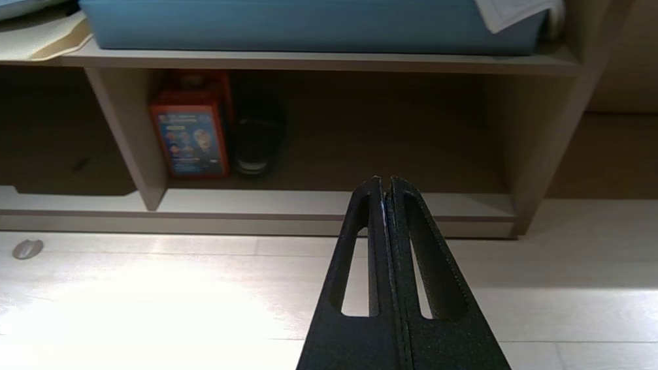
- the spot at (335, 162) z distance from camera: 104.6 centimetres
- the spot at (204, 10) depth: 66.9 centimetres
- measured distance the spot at (335, 162) to the spot at (21, 14): 65.5 centimetres
- range offset the spot at (592, 96) behind the spot at (595, 226): 27.5 centimetres
- the spot at (39, 74) depth from viewpoint: 126.5 centimetres
- the spot at (21, 14) depth estimate: 77.4 centimetres
